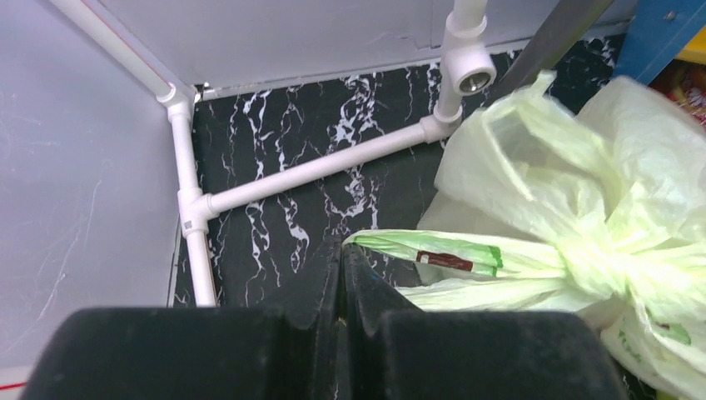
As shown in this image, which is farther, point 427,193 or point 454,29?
point 427,193

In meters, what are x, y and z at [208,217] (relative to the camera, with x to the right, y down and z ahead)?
(-0.188, 0.018, 0.491)

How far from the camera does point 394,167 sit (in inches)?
18.79

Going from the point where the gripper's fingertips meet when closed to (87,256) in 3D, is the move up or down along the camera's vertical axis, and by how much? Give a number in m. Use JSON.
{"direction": "down", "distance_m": 0.042}

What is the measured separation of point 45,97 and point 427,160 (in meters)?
0.435

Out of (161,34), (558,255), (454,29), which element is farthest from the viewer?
(161,34)

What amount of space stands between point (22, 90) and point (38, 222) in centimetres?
13.1

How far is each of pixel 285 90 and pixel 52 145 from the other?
0.301 metres

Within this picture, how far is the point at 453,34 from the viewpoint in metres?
0.305

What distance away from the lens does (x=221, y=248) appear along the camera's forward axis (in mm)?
493

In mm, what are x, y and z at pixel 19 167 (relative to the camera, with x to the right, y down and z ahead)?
(-315, -35, 342)

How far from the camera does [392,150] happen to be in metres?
0.470

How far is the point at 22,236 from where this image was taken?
34.1cm

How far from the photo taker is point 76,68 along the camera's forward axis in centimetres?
40.8

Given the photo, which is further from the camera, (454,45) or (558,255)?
(454,45)

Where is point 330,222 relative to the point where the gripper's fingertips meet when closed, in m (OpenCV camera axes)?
(-0.018, 0.006, 0.322)

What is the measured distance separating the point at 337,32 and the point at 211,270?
0.359 metres

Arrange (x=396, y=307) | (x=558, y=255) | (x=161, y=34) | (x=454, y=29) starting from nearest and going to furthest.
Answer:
1. (x=396, y=307)
2. (x=558, y=255)
3. (x=454, y=29)
4. (x=161, y=34)

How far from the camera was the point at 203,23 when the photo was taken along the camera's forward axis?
18.00 inches

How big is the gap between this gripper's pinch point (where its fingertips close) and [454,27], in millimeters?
244

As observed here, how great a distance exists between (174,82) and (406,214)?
40.0 centimetres

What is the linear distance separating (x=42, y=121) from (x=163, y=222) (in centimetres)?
20.2

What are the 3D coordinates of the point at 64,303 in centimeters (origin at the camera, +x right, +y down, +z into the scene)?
(-29.8, 10.6, 37.6)

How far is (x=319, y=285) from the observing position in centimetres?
9.3

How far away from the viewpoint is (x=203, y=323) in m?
0.033

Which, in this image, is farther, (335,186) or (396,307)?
(335,186)

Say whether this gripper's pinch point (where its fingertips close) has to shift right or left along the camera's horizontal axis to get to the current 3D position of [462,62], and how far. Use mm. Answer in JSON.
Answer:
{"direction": "right", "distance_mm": 103}
